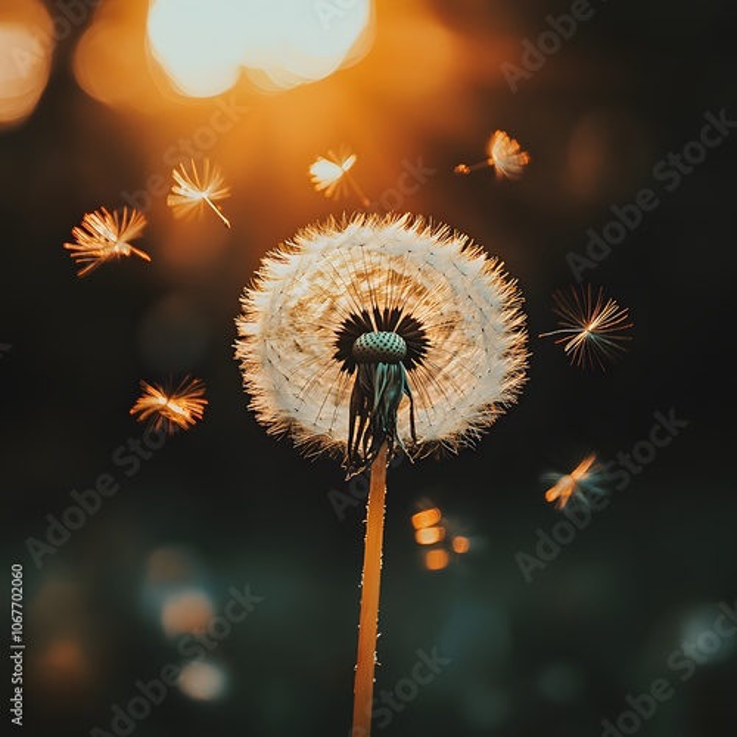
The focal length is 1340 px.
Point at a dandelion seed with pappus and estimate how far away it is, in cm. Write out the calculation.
Position in the image: (590, 326)
Edge pixels: (559, 291), (612, 360)
Span in the image = √((612 - 559)² + (360 - 291)²) = 87 px
Real span ≈ 1.3 cm
Distance from the camera = focal length · real span / span in the image = 1340 · 1.3 / 87 = 20.0 cm
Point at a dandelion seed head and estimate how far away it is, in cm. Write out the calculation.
Position in the image: (398, 304)
Edge pixels: (239, 330), (525, 336)
Span in the image = √((525 - 239)² + (336 - 330)²) = 286 px
Real span ≈ 4.1 cm
Distance from the camera = focal length · real span / span in the image = 1340 · 4.1 / 286 = 19.2 cm
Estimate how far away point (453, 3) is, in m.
0.201
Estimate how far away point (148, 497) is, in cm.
20.4
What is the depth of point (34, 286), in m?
0.203
